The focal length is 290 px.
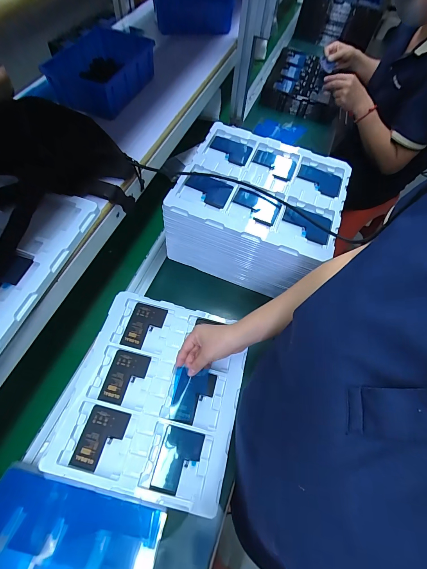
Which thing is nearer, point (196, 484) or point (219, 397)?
point (196, 484)

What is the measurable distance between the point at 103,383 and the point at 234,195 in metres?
0.422

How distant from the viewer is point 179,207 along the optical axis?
525 millimetres

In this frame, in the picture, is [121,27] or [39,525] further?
[121,27]

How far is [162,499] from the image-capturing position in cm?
43.5

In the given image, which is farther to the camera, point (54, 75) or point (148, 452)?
point (54, 75)

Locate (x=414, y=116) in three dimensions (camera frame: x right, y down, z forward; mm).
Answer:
(577, -484, 823)

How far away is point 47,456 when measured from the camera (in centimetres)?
44.3

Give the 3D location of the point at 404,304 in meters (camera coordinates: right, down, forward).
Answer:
(0.122, 0.013, 0.184)

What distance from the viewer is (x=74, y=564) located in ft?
1.222

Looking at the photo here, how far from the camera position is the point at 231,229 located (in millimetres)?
517

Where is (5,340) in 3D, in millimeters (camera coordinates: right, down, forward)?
(-237, 64, 326)

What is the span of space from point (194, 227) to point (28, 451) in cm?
47.7

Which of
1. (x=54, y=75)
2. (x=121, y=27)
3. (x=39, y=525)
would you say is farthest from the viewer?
(x=121, y=27)

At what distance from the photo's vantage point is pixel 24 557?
1.202ft

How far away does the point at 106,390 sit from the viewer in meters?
0.499

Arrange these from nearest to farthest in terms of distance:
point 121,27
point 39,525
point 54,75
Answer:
point 39,525, point 54,75, point 121,27

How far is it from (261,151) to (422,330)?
54.7 cm

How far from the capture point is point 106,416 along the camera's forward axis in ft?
1.577

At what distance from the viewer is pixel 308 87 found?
98.9 centimetres

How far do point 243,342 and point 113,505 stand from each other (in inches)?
12.46

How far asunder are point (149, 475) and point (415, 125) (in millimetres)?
1102

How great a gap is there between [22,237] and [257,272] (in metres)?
0.405
